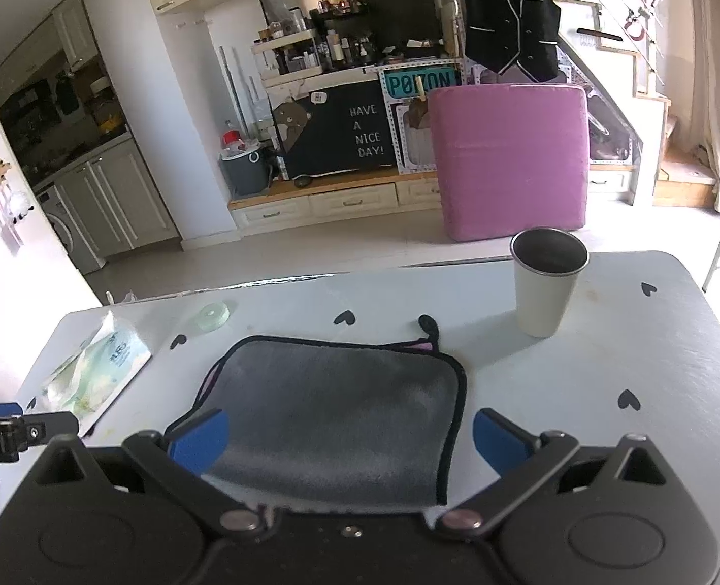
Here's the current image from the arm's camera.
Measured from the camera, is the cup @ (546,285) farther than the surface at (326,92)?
No.
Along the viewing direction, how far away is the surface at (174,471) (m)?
0.066 m.
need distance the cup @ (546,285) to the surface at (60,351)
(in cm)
82.7 cm.
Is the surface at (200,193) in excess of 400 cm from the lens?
No.
